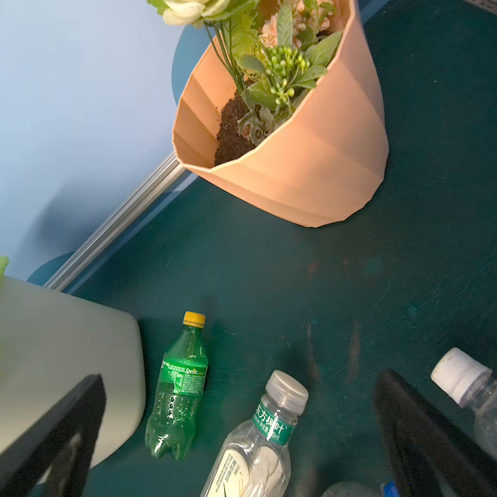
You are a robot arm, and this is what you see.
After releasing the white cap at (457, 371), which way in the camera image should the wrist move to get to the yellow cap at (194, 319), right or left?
Left.
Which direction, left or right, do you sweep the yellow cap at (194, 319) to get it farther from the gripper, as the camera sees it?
Left.
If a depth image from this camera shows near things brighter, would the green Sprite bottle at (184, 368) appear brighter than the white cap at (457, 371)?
No.
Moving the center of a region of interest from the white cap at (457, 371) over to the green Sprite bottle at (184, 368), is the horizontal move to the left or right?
Left.
